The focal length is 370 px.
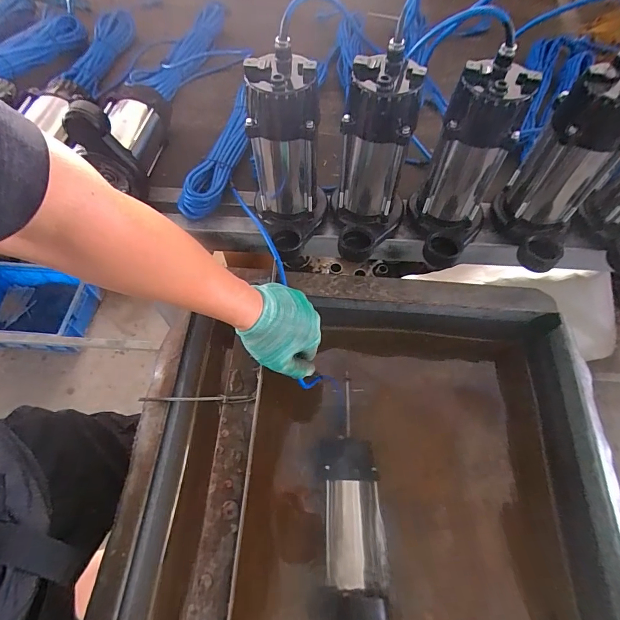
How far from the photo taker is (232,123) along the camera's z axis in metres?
0.70

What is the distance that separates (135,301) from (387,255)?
1.15 m

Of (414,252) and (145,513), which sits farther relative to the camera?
(414,252)

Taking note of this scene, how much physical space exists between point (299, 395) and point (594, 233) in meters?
0.55

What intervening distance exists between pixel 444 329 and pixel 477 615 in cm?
39.5

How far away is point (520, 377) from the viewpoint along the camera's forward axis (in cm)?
64.8

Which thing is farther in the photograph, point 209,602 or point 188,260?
point 209,602

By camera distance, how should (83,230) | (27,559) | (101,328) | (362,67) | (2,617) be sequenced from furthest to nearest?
(101,328), (362,67), (27,559), (2,617), (83,230)

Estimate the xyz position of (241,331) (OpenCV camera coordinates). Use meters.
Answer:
(-0.083, 0.027, 0.449)

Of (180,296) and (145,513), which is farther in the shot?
(145,513)

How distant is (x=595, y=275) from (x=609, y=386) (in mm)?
428

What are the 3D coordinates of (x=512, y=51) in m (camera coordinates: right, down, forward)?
(0.233, -0.297, 0.424)

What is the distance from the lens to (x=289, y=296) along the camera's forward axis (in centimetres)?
48.6

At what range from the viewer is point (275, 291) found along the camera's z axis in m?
0.48

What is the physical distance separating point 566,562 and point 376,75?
66.0 centimetres

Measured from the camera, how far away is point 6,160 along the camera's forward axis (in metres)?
0.20

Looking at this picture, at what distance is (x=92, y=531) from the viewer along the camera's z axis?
497mm

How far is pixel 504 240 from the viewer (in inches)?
23.99

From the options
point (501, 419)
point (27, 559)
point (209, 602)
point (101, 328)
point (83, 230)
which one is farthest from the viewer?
point (101, 328)

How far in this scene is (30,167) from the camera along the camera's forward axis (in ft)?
0.69

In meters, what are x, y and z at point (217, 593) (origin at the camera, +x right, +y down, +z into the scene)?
(-0.098, 0.301, 0.392)

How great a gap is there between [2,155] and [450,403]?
2.038ft

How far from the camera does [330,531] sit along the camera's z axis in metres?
0.52
